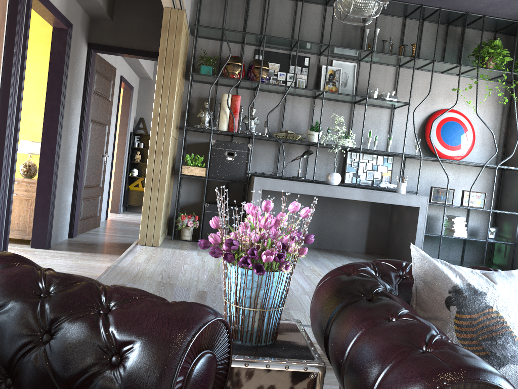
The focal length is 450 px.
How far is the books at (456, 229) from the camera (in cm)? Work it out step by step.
Opposite edges: (444, 228), (466, 229)
Actual size ≈ 29.9 cm
Size in the image = √((466 - 444)² + (229 - 228)²) = 22 px
Distance from the camera = focal length · actual size / size in the image = 450 · 29.9 / 22 = 611.6 cm
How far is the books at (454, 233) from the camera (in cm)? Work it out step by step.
Opposite edges: (443, 231), (467, 235)
Actual size ≈ 31.8 cm
Size in the image = √((467 - 443)² + (235 - 231)²) = 24 px
Distance from the camera = focal length · actual size / size in the image = 450 · 31.8 / 24 = 596.2 cm
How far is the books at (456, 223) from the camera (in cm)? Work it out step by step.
Opposite edges: (444, 222), (466, 224)
Actual size ≈ 29.4 cm
Size in the image = √((466 - 444)² + (224 - 222)²) = 22 px
Distance from the camera = focal length · actual size / size in the image = 450 · 29.4 / 22 = 601.4 cm
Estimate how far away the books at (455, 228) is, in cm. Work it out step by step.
Opposite edges: (443, 226), (466, 228)
Actual size ≈ 30.9 cm
Size in the image = √((466 - 443)² + (228 - 226)²) = 23 px
Distance from the camera = focal length · actual size / size in the image = 450 · 30.9 / 23 = 604.6 cm
